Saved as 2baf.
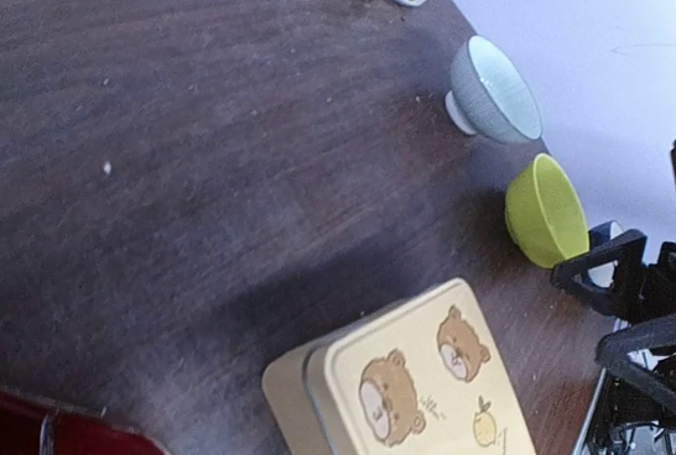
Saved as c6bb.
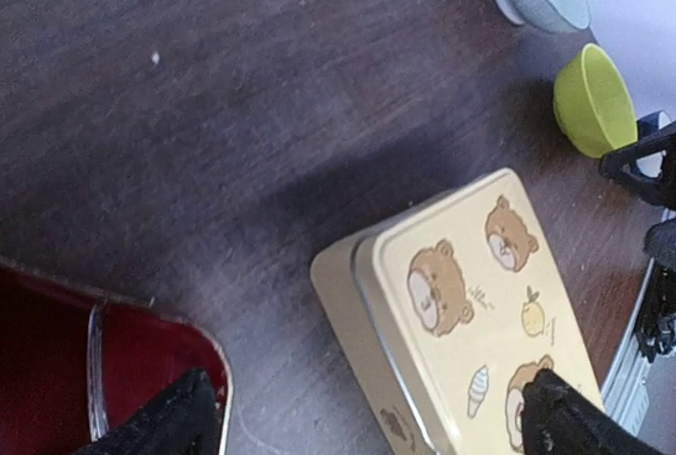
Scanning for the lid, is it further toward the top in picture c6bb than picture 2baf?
Yes.
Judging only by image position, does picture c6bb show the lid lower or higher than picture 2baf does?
Higher.
